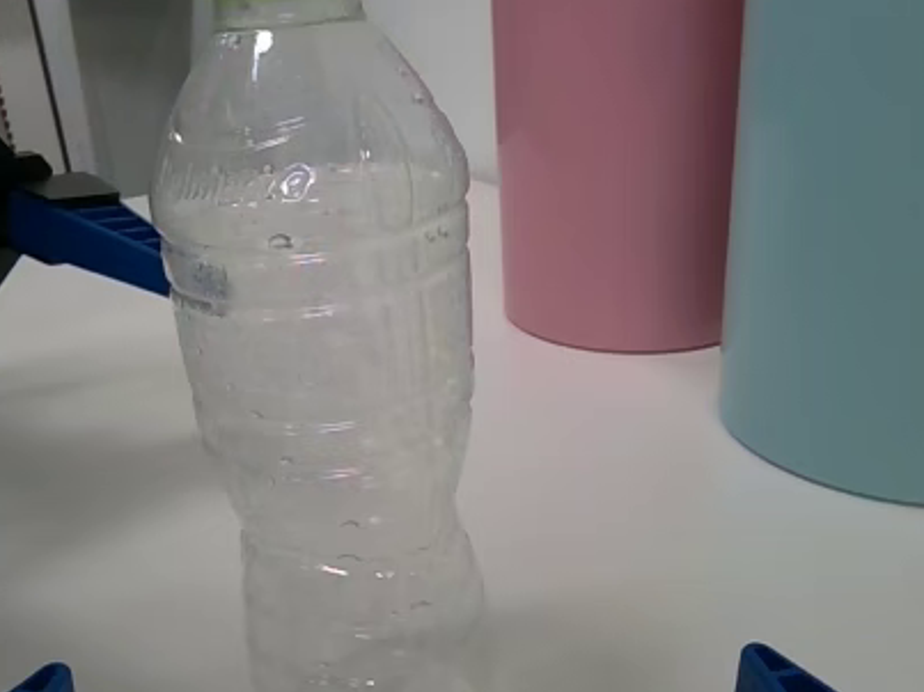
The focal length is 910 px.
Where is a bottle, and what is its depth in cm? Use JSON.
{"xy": [312, 223], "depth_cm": 15.8}
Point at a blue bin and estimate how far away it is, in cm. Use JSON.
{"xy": [844, 260], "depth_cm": 30.9}
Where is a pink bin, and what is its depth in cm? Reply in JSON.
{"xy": [615, 35], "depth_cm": 40.5}
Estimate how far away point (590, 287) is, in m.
0.47
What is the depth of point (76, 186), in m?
0.35
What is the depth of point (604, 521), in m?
0.34
